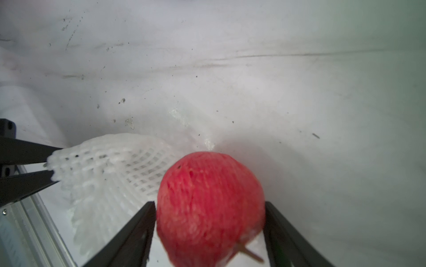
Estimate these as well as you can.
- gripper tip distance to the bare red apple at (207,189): 33 mm.
